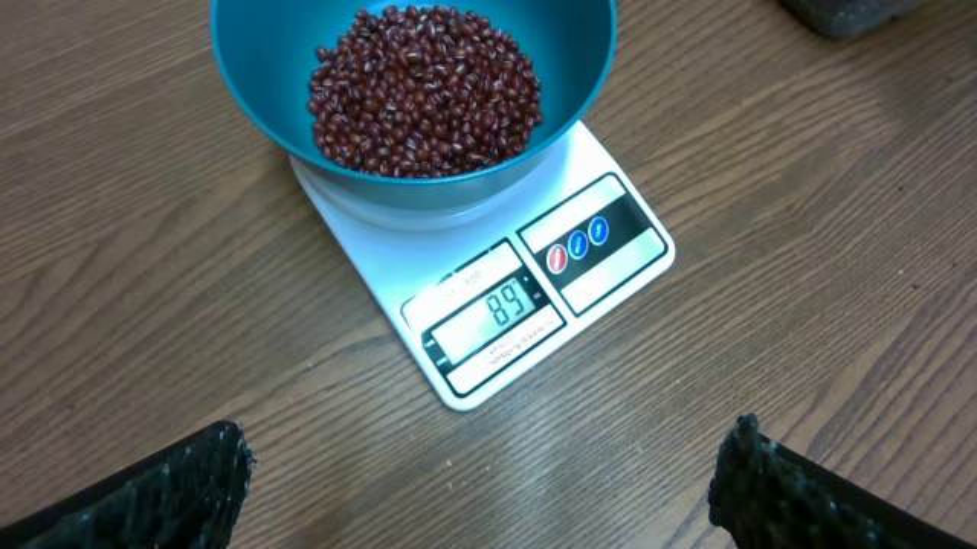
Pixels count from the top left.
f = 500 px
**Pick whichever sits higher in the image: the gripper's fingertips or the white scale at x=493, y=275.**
The white scale at x=493, y=275.

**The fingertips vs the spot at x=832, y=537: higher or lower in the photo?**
Higher.

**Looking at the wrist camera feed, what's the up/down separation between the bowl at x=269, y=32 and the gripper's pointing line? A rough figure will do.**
Up 7cm.

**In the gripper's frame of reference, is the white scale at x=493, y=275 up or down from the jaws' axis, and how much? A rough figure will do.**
Down 4cm.

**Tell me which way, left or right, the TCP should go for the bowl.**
Left.

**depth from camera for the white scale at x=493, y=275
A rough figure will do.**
26cm.

